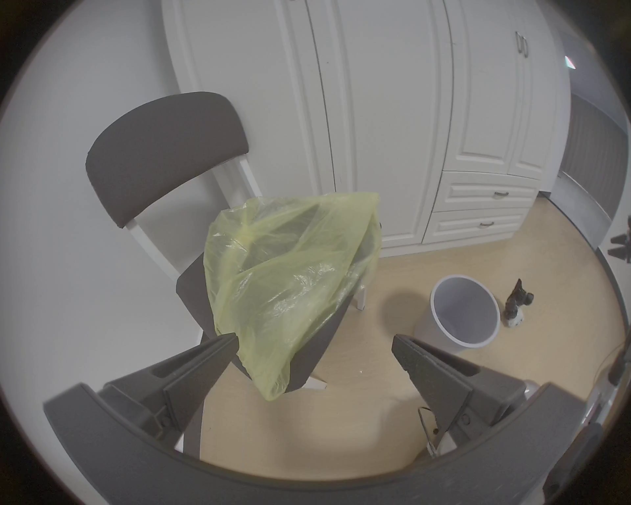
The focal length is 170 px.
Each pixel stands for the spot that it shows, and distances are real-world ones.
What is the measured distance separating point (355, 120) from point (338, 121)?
0.163 feet

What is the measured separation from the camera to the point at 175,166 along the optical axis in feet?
0.892

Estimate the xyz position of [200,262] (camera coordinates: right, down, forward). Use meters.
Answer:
(-0.280, 0.023, 0.370)

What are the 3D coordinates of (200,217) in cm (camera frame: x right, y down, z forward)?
(-51.6, -16.0, 67.2)

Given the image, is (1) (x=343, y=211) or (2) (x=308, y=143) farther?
(2) (x=308, y=143)

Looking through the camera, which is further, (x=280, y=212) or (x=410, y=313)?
(x=410, y=313)

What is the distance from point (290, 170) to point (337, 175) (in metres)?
0.152

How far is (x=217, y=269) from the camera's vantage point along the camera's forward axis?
22.6 centimetres

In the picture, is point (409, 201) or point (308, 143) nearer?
point (308, 143)

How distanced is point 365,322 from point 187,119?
0.828 m

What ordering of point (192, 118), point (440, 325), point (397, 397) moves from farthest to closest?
point (397, 397) > point (440, 325) > point (192, 118)

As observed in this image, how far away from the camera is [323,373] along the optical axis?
521mm

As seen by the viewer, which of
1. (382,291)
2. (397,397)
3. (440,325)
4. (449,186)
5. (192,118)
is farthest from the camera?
(382,291)

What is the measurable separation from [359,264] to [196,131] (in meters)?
0.442

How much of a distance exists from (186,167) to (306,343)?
1.360ft

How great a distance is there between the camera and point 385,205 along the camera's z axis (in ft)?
1.985

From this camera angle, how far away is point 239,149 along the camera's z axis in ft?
1.308

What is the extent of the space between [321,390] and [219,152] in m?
0.771

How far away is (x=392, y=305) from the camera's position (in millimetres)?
654

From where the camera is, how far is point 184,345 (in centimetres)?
50.6

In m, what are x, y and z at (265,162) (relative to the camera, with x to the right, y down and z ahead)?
(-0.154, -0.283, 0.482)

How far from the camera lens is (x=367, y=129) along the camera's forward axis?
1.352 feet

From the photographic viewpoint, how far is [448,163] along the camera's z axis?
0.461 meters
